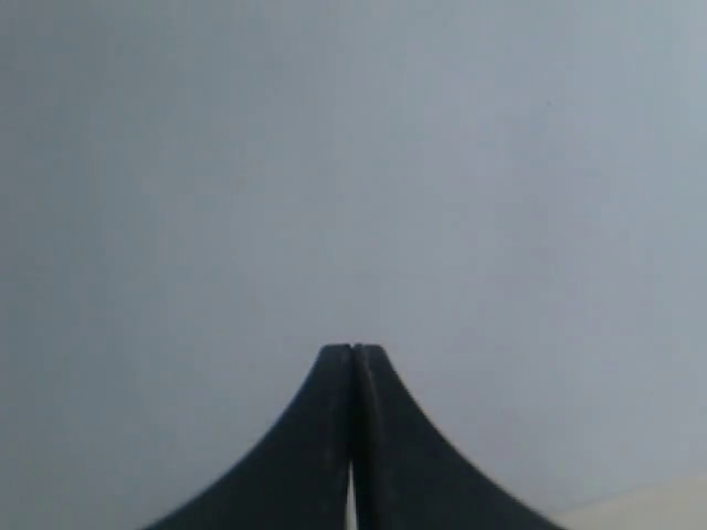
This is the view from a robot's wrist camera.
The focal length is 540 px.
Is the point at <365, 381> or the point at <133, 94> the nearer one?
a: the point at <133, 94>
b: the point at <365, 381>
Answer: b
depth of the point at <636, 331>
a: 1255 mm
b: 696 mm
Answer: b
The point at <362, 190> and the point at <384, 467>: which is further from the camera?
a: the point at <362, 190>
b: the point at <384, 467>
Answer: a
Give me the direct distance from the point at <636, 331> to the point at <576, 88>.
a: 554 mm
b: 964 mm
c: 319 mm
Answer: c
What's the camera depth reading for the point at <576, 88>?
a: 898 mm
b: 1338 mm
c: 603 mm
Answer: c
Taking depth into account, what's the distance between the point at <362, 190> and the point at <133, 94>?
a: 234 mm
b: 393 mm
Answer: a
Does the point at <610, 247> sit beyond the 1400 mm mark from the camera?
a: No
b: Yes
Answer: a
